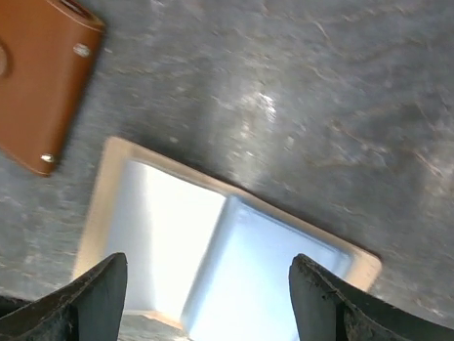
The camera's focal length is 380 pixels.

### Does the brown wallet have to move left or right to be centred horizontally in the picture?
right

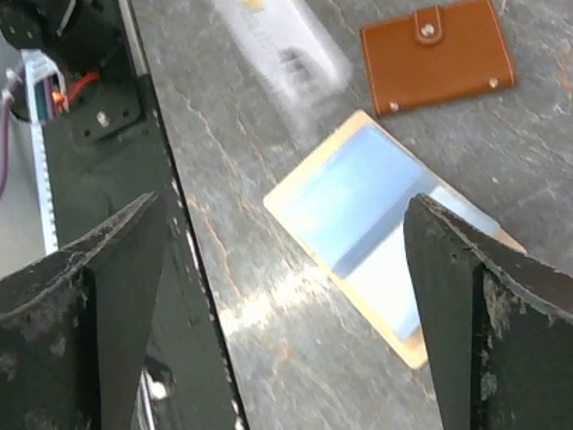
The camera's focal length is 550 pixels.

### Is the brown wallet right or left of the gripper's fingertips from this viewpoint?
right

